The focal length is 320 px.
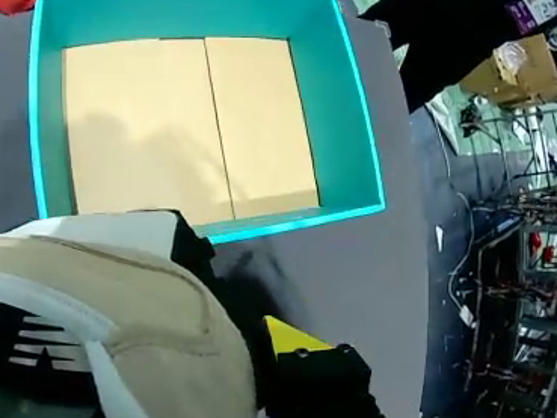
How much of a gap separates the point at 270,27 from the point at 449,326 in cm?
225.2

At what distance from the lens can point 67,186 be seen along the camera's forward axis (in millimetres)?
314

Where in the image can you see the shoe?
(18, 341)

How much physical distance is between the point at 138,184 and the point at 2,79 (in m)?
0.262

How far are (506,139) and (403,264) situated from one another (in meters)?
2.804

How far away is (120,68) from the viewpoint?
0.365 m

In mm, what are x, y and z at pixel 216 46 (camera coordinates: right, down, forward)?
(-86, -243, 427)

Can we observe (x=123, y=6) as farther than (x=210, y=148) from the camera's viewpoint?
No

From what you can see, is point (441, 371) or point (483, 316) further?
point (483, 316)

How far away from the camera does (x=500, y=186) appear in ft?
7.672

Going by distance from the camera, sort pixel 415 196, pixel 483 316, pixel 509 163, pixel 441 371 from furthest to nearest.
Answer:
pixel 509 163, pixel 483 316, pixel 441 371, pixel 415 196

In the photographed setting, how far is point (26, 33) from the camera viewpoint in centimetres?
30.1

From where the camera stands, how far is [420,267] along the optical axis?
62.3 cm

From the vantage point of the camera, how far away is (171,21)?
35.8 cm

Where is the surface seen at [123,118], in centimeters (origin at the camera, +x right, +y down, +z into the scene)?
(-19.9, -11.9, 36.9)

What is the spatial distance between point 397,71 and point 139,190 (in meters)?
0.571

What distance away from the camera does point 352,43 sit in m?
0.564

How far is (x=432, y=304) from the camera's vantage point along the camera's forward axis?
1847 mm
